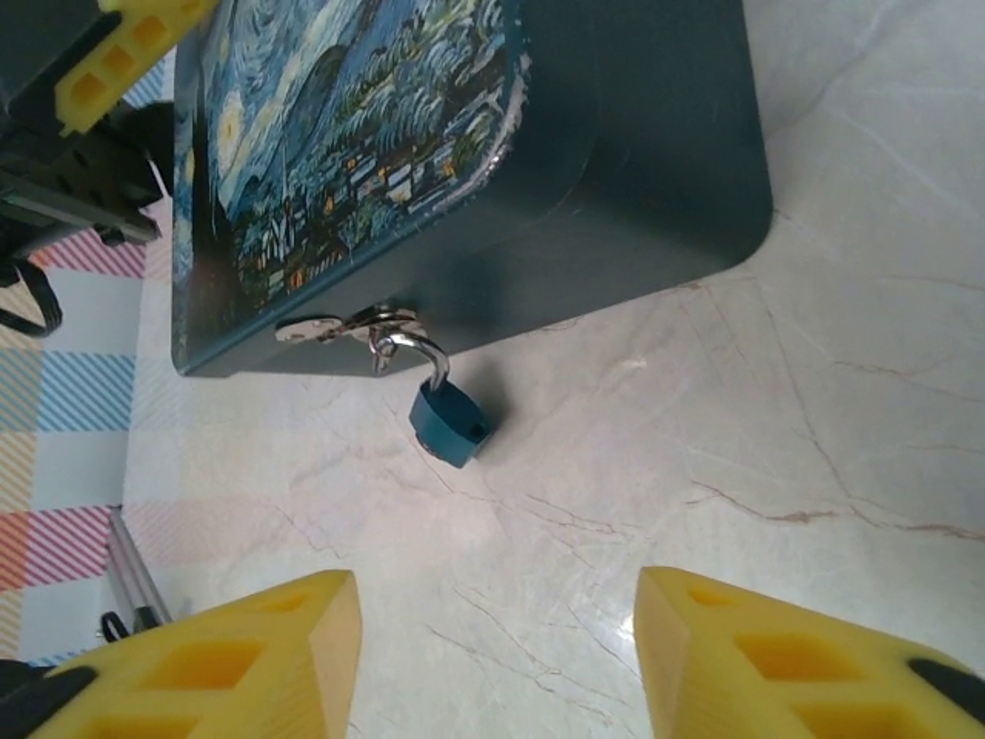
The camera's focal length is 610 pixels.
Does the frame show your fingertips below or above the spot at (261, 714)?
In the frame, the fingertips are above the spot at (261, 714).

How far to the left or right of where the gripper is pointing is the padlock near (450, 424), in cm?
About 1.2 centimeters to the left, I think.

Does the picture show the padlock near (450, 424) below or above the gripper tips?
The padlock near (450, 424) appears above the gripper tips in the picture.

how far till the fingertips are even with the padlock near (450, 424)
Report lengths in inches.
It's 3.2 inches.

